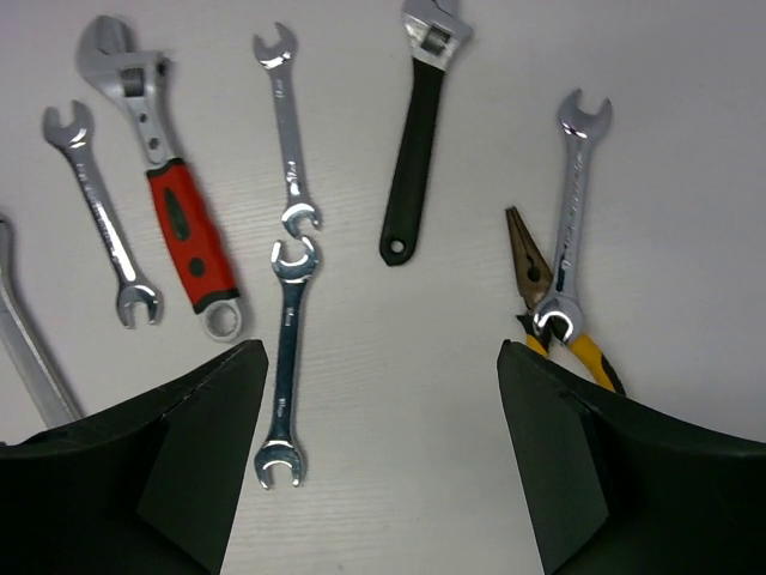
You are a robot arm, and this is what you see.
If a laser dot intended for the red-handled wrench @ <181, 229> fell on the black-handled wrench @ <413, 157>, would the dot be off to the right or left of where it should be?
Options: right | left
right
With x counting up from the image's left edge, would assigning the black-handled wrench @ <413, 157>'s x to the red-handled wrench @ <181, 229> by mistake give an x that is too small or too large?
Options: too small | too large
too large
